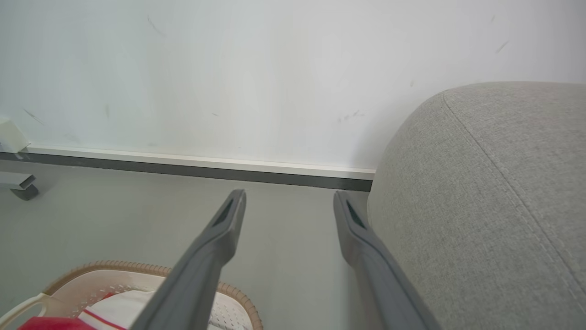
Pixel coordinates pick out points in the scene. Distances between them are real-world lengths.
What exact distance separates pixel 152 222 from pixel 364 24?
0.590 metres

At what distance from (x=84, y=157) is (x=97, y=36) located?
39.7cm

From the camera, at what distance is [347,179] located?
1.895 feet

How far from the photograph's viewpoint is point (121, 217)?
0.527 metres

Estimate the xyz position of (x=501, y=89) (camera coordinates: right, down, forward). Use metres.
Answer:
(0.229, -0.102, 0.226)

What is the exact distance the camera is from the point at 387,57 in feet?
1.222

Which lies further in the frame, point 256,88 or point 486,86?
point 256,88

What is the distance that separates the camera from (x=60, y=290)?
273 mm

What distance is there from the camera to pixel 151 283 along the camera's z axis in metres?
0.300

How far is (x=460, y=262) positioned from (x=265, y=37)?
41.4cm

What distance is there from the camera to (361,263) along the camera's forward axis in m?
0.074

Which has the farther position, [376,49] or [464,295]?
[376,49]

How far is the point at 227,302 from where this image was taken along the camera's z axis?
0.279 metres

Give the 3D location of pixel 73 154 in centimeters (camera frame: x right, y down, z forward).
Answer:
(-63.2, -8.4, 62.0)

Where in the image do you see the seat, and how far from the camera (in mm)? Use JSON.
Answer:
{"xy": [481, 183], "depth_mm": 167}

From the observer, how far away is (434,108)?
25.8 cm

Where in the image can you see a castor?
(28,193)

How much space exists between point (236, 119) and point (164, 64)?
169 millimetres

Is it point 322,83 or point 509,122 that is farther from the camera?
point 322,83

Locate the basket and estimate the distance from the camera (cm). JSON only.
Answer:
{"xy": [114, 266], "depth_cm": 28.7}
